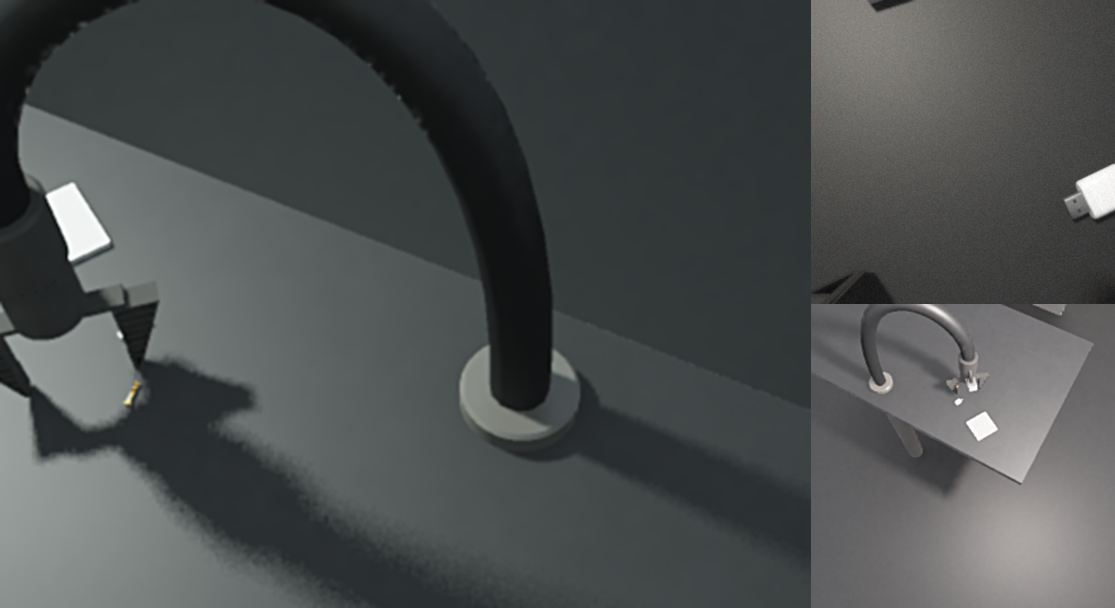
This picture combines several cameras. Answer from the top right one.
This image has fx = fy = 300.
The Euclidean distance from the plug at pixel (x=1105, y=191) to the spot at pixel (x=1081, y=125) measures 25 mm.
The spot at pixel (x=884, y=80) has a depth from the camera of 113 mm.
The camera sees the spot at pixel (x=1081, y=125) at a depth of 109 mm.
